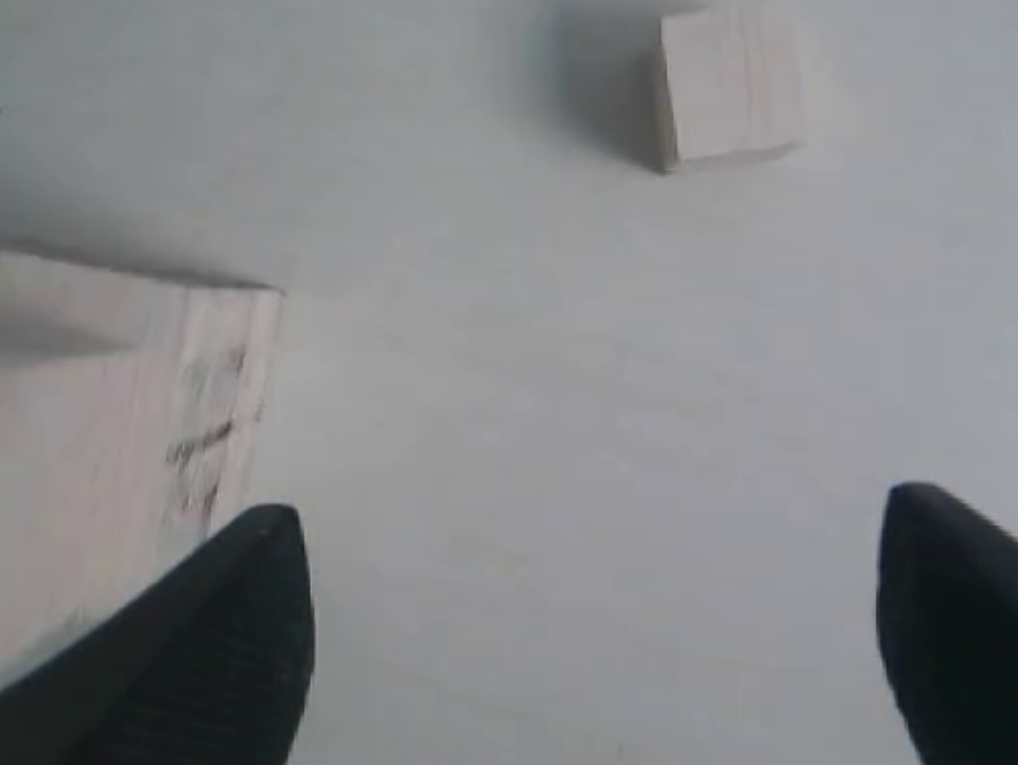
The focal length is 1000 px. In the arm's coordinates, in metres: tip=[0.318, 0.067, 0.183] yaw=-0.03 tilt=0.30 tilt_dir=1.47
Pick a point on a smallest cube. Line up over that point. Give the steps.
Smallest cube: at (726, 65)
Spot straight below the gripper: (555, 360)
Offset right in the picture ≈ 0.046 m
Offset up in the picture ≈ 0.090 m
Picture right, in the arm's axes = (cos(yaw), sin(yaw)) = (cos(-0.03), sin(-0.03)) = (1.000, -0.030)
Picture up, in the arm's axes = (-sin(yaw), cos(yaw)) = (0.030, 1.000)
Move = offset right * picture right + offset up * picture up = 0.046 * (1.000, -0.030) + 0.090 * (0.030, 1.000) = (0.049, 0.089) m
New position = tip + move = (0.318, 0.067) + (0.049, 0.089) = (0.367, 0.156) m
Length of the move = sqrt(0.049^2 + 0.089^2) = 0.102 m
Lined up before the move (within 0.02 m)? 0.102 >= 0.02, so no
